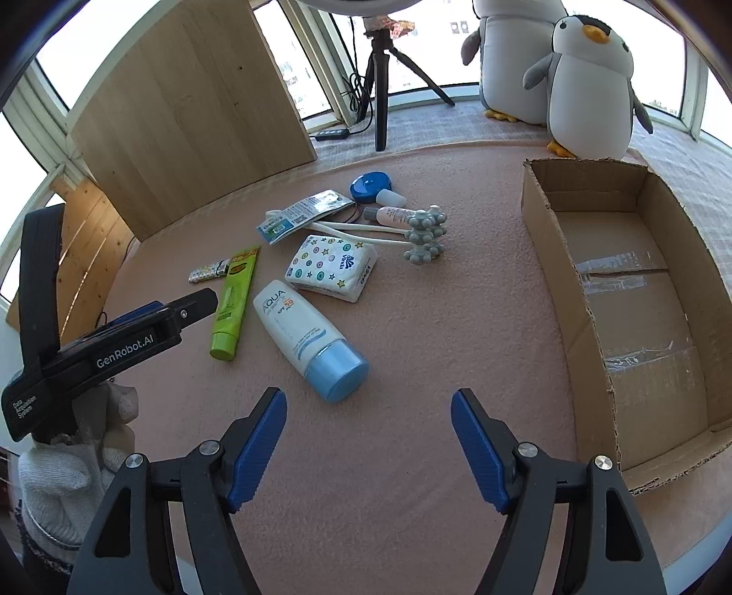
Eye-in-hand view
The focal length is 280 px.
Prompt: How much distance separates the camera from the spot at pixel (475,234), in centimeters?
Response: 24.9 cm

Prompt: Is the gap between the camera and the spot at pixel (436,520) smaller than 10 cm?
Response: no

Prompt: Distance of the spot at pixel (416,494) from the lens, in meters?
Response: 0.168 m

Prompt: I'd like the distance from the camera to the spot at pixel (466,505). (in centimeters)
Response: 15.3 cm

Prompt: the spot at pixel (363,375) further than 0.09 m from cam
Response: yes

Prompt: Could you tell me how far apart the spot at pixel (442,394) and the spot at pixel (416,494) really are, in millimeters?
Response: 76 mm

